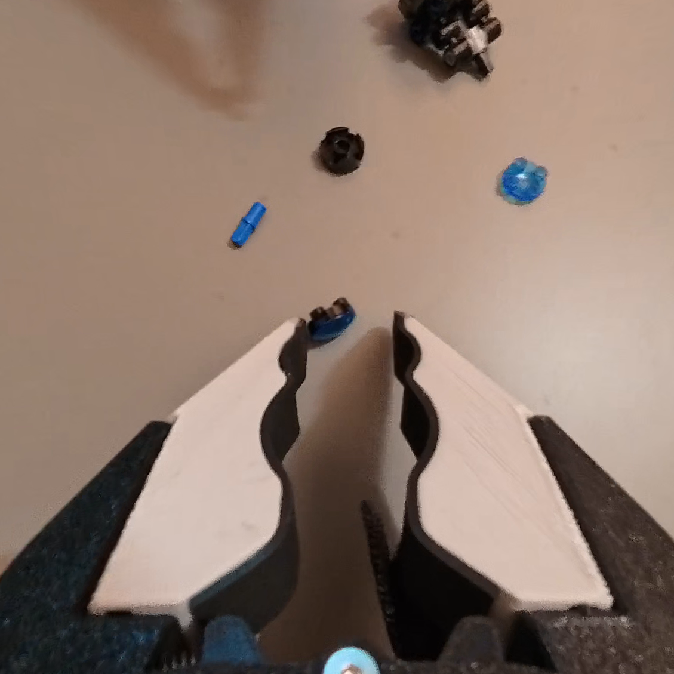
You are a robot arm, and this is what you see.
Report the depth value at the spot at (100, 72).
About 7.4 inches from the camera.

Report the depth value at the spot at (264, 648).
About 5.3 inches from the camera.

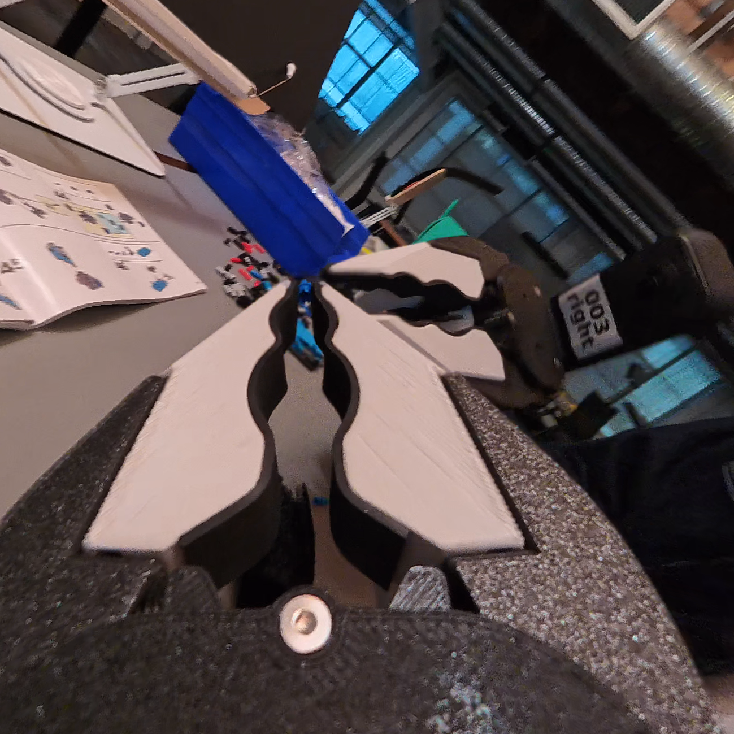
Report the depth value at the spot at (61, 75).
About 15.6 inches from the camera.

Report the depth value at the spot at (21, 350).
About 7.7 inches from the camera.

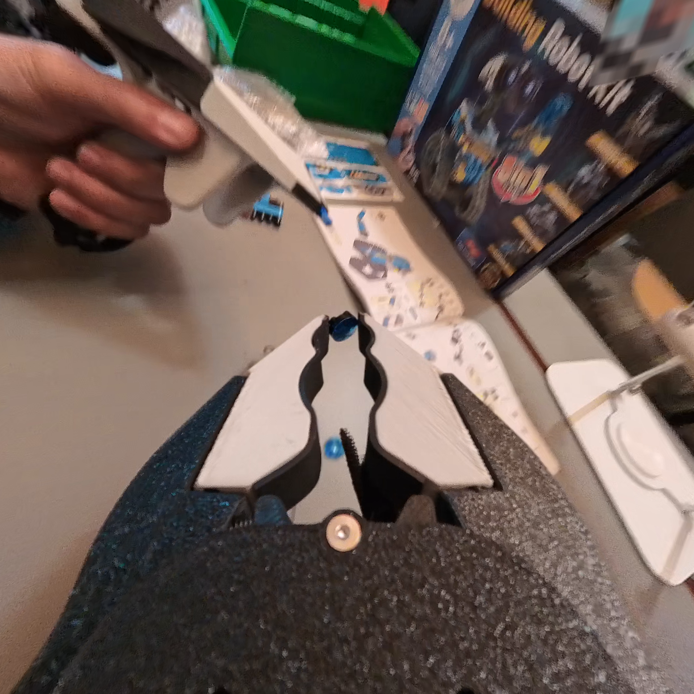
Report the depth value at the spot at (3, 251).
About 7.9 inches from the camera.

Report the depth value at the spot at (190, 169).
About 5.7 inches from the camera.

